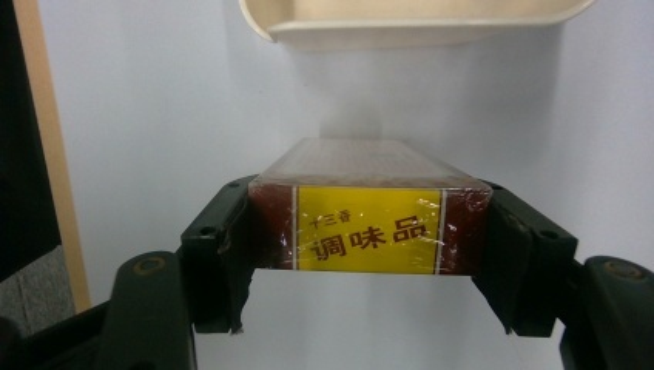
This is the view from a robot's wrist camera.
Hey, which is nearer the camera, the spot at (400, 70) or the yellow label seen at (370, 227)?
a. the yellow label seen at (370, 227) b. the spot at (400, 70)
a
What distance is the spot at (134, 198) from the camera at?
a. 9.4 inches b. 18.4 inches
a
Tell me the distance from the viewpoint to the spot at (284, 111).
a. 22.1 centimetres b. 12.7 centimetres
a
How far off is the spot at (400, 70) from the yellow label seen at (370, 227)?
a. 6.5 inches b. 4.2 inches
a
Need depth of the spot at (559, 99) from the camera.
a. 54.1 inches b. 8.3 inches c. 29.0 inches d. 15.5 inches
b
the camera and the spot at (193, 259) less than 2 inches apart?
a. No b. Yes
a
